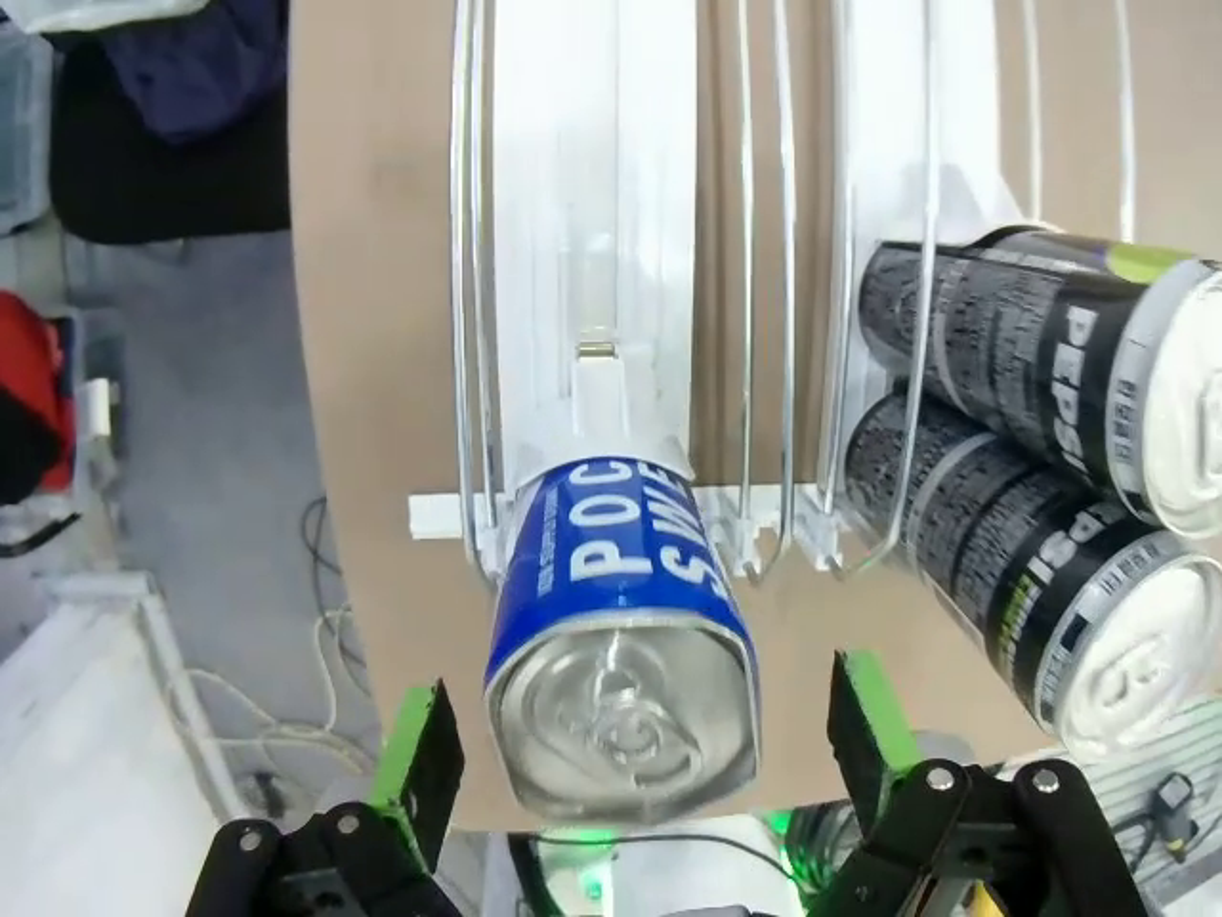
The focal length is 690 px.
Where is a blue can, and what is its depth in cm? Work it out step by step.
Location: (621, 679)
Endpoints: (491, 645), (747, 635)
Size in pixels = √((747 − 491)² + (645 − 635)²) = 256 px
Real size ≈ 4.4 cm
Depth = focal length × real size / size in pixels = 690 × 4.4 / 256 = 11.9 cm
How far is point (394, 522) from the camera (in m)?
0.251
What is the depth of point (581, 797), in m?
0.121
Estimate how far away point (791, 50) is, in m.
0.199
